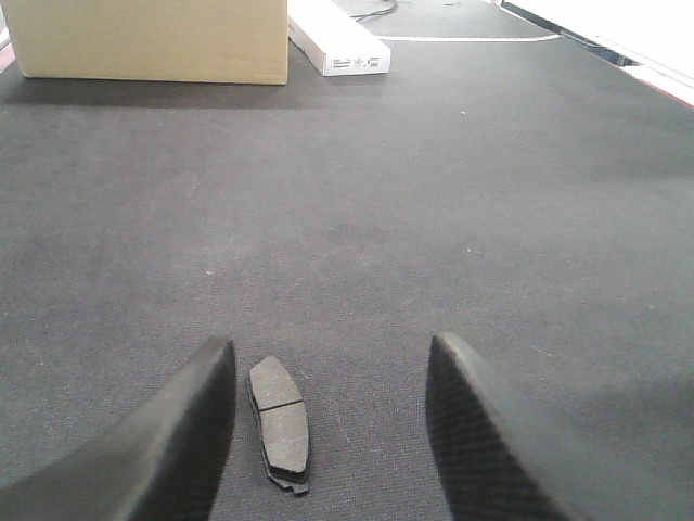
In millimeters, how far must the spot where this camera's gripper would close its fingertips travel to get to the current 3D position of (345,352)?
335

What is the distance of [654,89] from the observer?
1.091 meters

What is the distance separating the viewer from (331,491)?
13.74 inches

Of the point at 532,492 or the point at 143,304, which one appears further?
the point at 143,304

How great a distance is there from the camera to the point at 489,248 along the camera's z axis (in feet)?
1.931

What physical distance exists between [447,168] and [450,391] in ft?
2.200

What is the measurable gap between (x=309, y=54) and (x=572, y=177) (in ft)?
1.992

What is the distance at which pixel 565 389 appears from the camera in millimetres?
430

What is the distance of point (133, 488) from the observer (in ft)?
0.210

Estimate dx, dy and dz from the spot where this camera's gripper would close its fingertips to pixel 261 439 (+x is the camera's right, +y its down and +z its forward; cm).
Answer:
(-4.9, 10.8, 24.6)

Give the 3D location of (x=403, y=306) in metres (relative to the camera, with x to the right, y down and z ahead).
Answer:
(0.065, 0.066, 0.500)

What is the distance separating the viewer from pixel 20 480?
34.1 centimetres

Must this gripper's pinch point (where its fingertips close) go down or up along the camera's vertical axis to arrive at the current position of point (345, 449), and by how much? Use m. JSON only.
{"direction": "down", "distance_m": 0.118}

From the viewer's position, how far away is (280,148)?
0.771 metres

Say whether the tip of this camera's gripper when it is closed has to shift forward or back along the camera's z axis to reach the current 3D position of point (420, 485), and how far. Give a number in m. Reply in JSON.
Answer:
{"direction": "forward", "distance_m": 0.236}

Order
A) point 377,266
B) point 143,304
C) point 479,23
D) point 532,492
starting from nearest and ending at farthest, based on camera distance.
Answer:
point 532,492, point 143,304, point 377,266, point 479,23

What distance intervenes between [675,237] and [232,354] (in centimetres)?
66.1

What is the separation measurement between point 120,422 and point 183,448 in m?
0.010

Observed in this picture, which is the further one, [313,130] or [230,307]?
[313,130]

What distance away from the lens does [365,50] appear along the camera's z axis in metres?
1.052

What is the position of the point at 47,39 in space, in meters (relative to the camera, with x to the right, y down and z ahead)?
(-0.472, -0.324, 0.890)

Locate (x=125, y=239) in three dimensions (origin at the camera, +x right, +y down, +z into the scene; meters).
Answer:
(-0.218, 0.003, 0.562)

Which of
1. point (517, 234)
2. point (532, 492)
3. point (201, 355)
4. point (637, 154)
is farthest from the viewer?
point (637, 154)

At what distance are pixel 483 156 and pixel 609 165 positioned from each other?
18.4cm

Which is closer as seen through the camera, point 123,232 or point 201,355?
point 201,355

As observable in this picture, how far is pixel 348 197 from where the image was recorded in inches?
26.12

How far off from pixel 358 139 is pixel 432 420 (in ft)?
2.370
